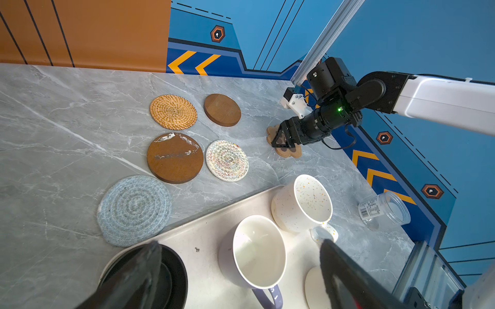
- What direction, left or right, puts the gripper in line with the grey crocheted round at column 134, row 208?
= left
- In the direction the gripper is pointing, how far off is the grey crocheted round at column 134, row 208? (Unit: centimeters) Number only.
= 15.5
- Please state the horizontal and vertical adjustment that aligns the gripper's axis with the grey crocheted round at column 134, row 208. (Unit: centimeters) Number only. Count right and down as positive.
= -17.1, 11.8
